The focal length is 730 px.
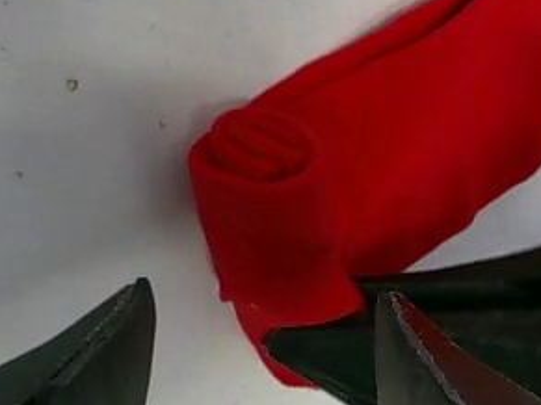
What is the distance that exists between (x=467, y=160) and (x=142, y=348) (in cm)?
14.1

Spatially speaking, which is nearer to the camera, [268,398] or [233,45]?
[233,45]

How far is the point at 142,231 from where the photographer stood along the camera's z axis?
187 millimetres

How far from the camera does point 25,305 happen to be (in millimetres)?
176

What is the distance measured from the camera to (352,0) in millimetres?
197

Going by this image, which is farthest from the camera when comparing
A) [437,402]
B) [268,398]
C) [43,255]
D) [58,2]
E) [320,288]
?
[268,398]

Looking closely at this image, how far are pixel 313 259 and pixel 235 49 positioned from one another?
5.7 centimetres

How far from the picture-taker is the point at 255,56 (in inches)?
7.32

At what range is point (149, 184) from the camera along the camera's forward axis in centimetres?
18.3

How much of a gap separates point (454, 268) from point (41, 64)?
124 mm

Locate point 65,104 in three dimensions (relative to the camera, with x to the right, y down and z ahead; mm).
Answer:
(-45, -21, 162)

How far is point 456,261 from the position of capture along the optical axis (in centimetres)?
27.4

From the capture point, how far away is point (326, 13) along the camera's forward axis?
19.3 centimetres

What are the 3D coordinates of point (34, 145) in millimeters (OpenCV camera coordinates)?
(-52, -12, 162)

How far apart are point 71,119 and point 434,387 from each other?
0.349 feet

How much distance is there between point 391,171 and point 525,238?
0.106m

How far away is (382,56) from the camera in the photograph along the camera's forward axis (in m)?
0.207

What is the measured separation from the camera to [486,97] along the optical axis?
0.231m

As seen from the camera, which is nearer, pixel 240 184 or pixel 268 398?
pixel 240 184

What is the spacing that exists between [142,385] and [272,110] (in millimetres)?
78

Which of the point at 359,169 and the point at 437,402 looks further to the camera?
the point at 359,169

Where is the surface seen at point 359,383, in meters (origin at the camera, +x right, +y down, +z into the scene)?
(0.025, 0.051, 0.202)

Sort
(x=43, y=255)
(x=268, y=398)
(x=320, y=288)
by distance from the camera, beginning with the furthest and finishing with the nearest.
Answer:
(x=268, y=398) → (x=320, y=288) → (x=43, y=255)
